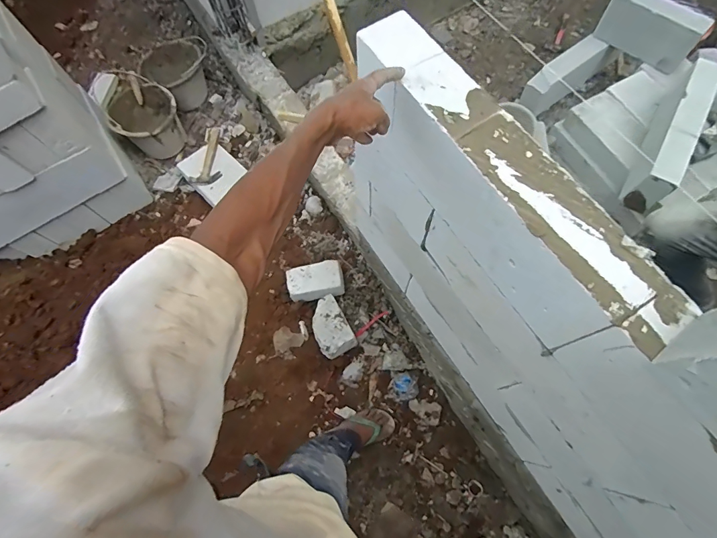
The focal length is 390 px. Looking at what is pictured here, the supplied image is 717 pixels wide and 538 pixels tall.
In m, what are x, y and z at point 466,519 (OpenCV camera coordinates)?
(0.363, 0.841, 1.323)

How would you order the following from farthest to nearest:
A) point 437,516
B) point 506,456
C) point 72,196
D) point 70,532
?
point 72,196
point 437,516
point 506,456
point 70,532

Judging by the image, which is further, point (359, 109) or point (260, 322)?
point (260, 322)

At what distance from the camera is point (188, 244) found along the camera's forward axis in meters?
0.318

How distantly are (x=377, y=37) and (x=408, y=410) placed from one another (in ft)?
3.887

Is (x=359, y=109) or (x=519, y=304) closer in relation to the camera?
(x=359, y=109)

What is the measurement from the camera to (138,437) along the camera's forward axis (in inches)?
7.81

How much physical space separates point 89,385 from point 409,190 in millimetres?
719

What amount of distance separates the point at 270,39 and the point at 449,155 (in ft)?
5.235

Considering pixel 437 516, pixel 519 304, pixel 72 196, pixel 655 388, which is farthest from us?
pixel 72 196

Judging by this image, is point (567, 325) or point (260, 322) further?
point (260, 322)

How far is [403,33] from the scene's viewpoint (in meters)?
0.673

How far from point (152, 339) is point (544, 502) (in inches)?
49.29

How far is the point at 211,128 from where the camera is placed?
1844mm

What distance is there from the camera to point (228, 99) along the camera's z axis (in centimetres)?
200.0

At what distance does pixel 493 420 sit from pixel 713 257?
719mm

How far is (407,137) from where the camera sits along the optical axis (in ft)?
2.405

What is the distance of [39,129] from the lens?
126.3 centimetres

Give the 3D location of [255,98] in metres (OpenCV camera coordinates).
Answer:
(-0.479, -0.797, 1.837)

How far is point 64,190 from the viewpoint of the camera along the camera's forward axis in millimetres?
1497

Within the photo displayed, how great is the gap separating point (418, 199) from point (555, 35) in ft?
6.687

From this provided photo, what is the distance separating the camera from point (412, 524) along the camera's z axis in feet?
4.324

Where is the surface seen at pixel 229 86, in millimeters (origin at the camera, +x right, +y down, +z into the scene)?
(-655, -926, 2001)
